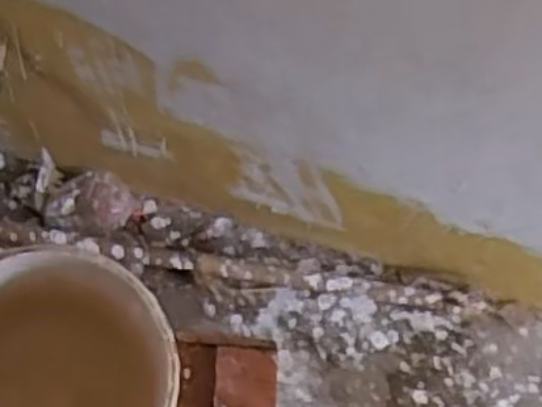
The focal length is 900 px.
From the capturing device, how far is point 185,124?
3.867ft

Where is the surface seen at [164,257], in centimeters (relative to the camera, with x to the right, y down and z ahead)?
(-16.3, 8.3, 136.6)

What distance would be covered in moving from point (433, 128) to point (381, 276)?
0.432m

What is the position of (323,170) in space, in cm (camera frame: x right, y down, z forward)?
(6.5, -4.3, 120.5)

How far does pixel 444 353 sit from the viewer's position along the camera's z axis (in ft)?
4.683

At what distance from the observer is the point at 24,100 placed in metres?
1.237

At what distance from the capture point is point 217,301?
1409 mm

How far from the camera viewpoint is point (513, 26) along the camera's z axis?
876 mm

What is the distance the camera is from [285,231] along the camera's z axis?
1.453 meters

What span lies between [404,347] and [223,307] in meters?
0.282

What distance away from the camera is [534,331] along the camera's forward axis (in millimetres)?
1449

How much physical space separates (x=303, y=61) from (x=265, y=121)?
162 mm

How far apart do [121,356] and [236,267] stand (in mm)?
597

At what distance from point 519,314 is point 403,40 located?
2.210ft

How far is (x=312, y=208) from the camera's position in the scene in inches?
51.85

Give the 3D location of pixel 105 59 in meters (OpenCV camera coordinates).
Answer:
(-0.200, -0.174, 1.082)

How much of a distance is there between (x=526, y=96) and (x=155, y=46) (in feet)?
1.289

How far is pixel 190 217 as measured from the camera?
1.454 meters
